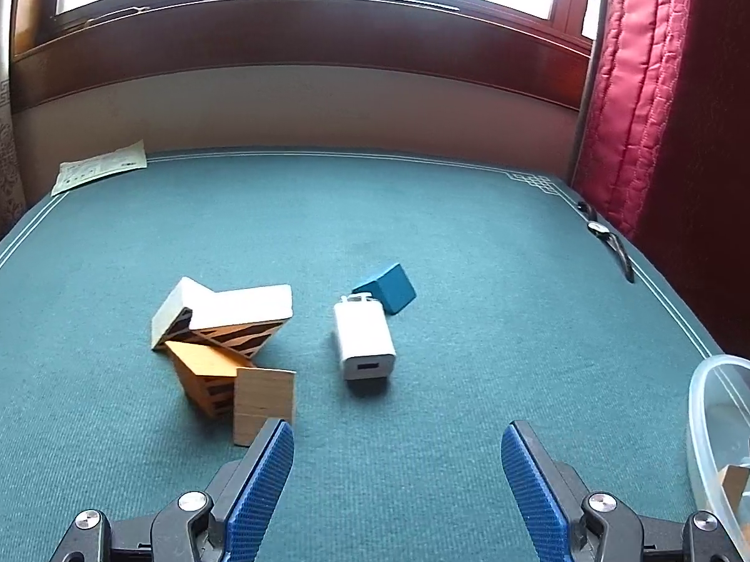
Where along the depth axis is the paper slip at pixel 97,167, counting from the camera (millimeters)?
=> 382 millimeters.
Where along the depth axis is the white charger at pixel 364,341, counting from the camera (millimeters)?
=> 212 millimeters.
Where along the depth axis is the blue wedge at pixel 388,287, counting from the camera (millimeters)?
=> 262 millimeters.
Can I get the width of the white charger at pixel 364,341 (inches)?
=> 1.2 inches.
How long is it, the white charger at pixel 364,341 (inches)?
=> 2.1 inches.
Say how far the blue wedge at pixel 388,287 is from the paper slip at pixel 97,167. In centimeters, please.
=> 46.4 centimeters.
